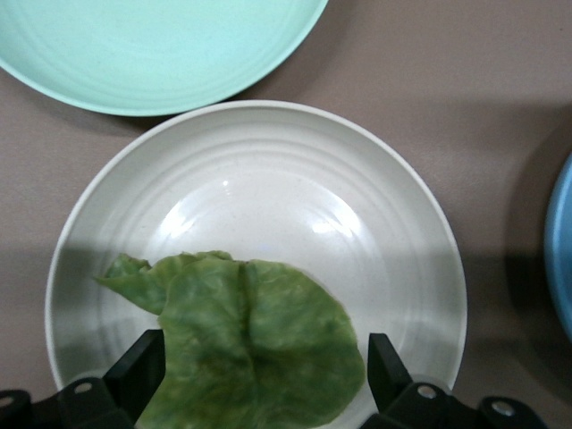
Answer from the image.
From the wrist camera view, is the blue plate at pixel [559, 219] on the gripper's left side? no
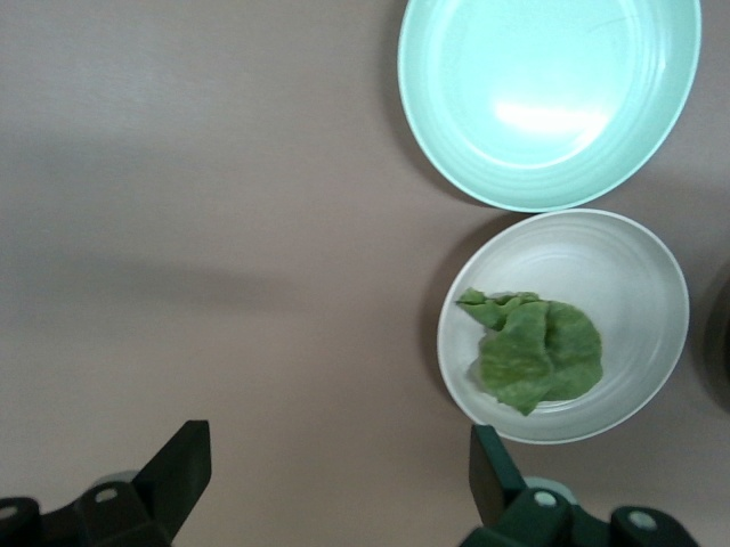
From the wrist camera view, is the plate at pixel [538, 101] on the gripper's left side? no
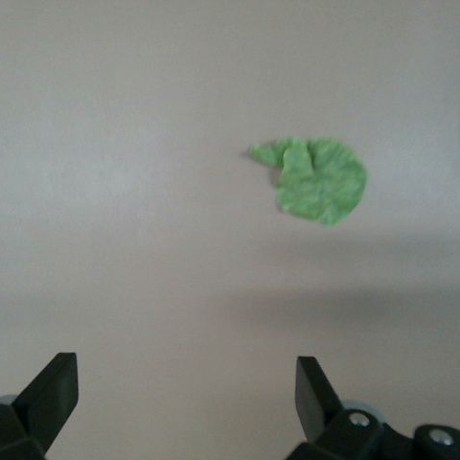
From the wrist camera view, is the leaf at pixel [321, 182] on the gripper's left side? no
